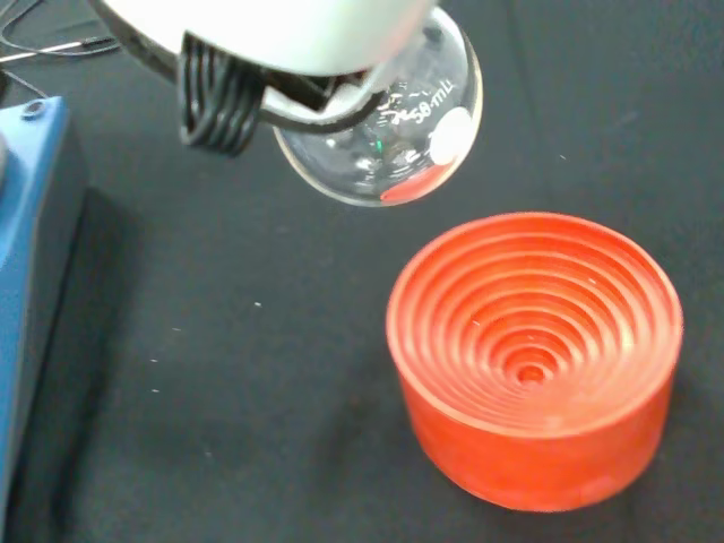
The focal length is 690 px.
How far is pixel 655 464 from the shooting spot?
24.2 centimetres

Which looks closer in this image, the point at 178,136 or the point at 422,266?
the point at 422,266

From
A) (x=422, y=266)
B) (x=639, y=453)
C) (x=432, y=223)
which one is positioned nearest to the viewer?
(x=639, y=453)

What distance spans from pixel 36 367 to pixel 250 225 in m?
0.119

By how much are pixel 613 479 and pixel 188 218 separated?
247 mm

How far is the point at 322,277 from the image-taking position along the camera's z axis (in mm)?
325

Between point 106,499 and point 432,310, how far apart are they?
5.80 inches

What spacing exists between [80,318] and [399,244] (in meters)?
0.157

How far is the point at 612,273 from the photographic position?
9.55 inches

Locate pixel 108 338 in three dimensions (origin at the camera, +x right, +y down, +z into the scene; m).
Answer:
(-0.119, 0.031, 0.322)

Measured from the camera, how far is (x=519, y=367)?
256 millimetres

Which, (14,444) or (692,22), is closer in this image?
(14,444)

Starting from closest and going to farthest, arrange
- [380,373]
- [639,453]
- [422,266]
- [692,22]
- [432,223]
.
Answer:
[639,453] < [422,266] < [380,373] < [432,223] < [692,22]

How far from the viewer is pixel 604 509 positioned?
23.5 centimetres

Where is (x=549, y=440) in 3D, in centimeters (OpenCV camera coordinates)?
(5.3, 4.9, 20.1)

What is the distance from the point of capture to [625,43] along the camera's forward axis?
0.388 meters

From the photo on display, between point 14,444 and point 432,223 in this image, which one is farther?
point 432,223

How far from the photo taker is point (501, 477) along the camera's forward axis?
0.219 m

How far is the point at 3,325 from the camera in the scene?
277 millimetres

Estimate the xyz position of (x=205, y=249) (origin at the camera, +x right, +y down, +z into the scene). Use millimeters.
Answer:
(-81, -12, 351)

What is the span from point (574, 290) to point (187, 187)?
0.228 meters

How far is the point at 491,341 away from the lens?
0.841ft

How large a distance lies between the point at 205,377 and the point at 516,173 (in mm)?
176
